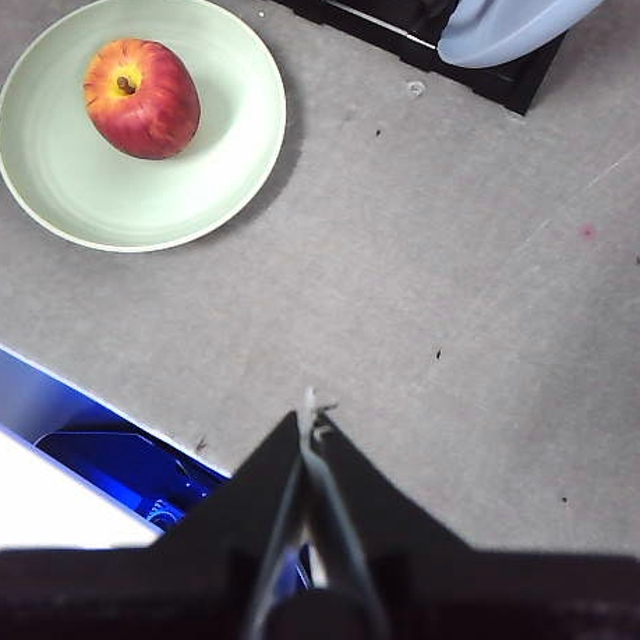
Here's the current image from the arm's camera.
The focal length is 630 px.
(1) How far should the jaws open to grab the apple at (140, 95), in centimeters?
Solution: Close to 6.7 centimeters.
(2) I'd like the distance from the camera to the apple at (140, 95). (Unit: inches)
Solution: The camera is 15.2 inches from the apple at (140, 95).
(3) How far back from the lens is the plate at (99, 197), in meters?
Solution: Its depth is about 0.438 meters.
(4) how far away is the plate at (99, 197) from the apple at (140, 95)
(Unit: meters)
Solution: Looks like 0.086 meters.
